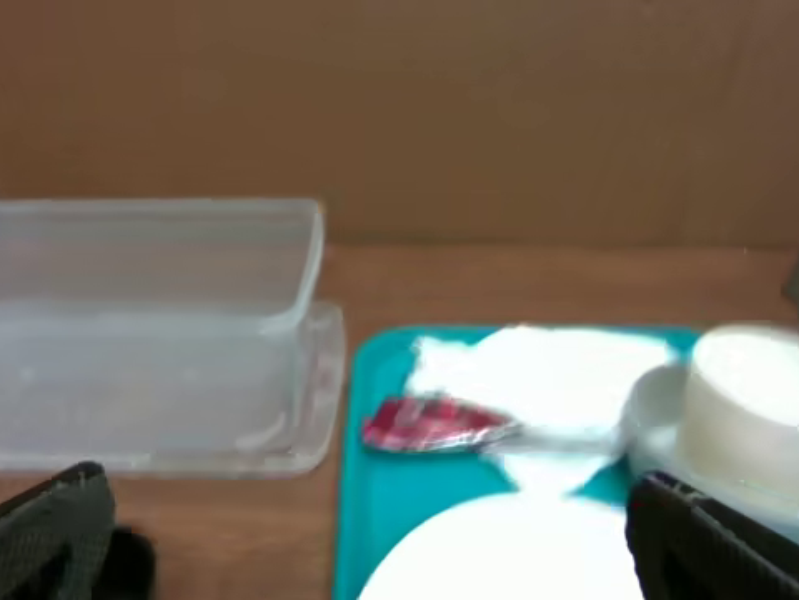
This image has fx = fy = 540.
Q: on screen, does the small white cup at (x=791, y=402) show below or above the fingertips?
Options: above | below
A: above
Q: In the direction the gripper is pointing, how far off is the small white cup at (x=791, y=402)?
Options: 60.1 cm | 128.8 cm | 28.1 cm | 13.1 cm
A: 13.1 cm
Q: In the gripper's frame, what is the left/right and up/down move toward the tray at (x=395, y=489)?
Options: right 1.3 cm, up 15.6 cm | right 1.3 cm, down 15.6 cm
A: right 1.3 cm, down 15.6 cm
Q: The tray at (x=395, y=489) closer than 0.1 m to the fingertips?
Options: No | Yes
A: No
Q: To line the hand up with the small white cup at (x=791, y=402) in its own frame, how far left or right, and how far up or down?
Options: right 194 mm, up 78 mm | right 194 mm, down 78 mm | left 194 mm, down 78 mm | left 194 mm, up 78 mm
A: right 194 mm, down 78 mm
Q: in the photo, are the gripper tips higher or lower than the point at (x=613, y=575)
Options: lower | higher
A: higher
